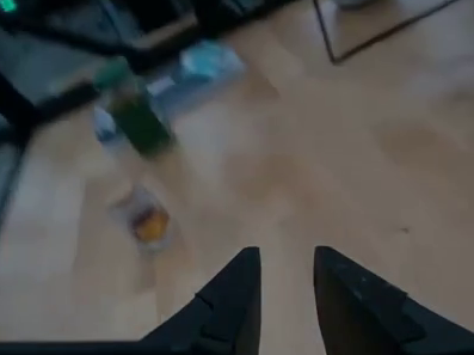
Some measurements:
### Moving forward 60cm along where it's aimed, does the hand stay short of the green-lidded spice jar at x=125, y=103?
No

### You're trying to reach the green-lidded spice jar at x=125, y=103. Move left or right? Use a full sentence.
The green-lidded spice jar at x=125, y=103 lies to the gripper's left.

